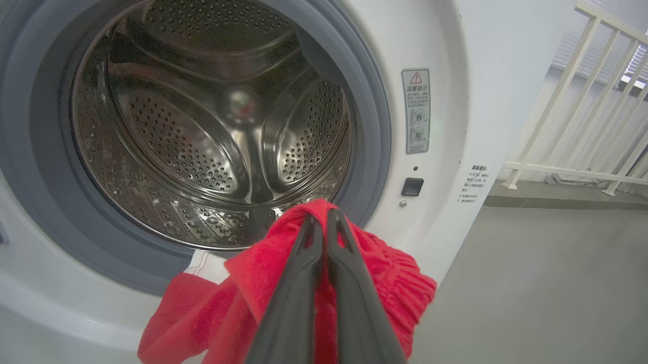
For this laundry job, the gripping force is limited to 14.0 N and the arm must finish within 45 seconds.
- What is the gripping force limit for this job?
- The gripping force is limited to 14.0 N.
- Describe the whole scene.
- A dark two-fingered gripper holds a red piece of fabric in front of the open drum of a white front-loading washing machine. The drum is shiny perforated metal surrounded by a grey rubber ring, and a grey warning label is on the machine's front. To the right are a plain grey floor and a white railing.
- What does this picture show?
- A gripper is holding a red cloth item at the opening of a white front-loading washing machine.
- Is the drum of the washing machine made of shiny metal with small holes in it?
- Yes, the drum is shiny metal with many small holes.
- How much depth separates point (468, 71) from point (514, 311)?
- Depth difference is 50.0 cm.
- Hey, which is nearer the camera, point (135, 338) or the grey gasket @ (377, 152)?
- The grey gasket @ (377, 152).
